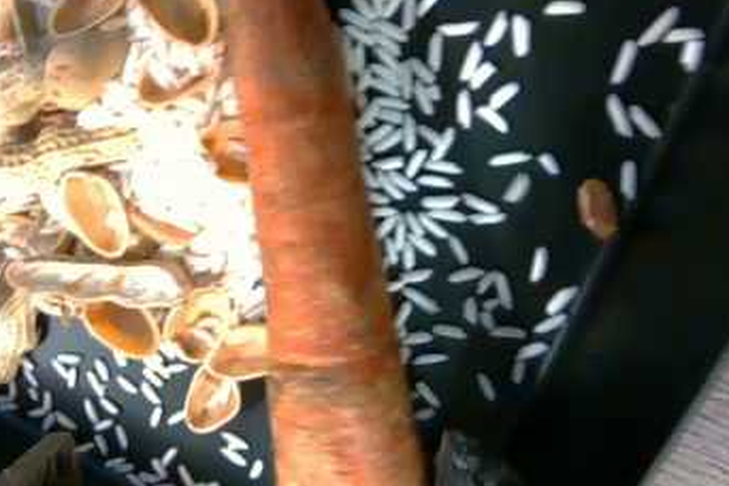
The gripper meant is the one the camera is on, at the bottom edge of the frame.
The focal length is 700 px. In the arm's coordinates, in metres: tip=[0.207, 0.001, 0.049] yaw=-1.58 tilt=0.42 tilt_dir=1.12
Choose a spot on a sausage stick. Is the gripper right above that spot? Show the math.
Sausage stick: at (350, 463)
Going straight down, the gripper lands at: (328, 365)
Gap right in the image: about 0.005 m
Gap up in the image: about -0.017 m
Image right, in the arm's axes = (cos(yaw), sin(yaw)) = (cos(-1.58), sin(-1.58)) = (-0.009, -1.000)
Image up, in the arm's axes = (-sin(yaw), cos(yaw)) = (1.000, -0.009)
Move = gap right * image right + gap up * image up = 0.005 * (-0.009, -1.000) + (-0.017) * (1.000, -0.009) = (-0.017, -0.005) m
Target = tip + move = (0.207, 0.001) + (-0.017, -0.005) = (0.190, -0.004) m
Distance to move = sqrt((-0.017)^2 + (-0.005)^2) = 0.018 m
Lined up (within 0.02 m)? 0.018 < 0.02, so yes
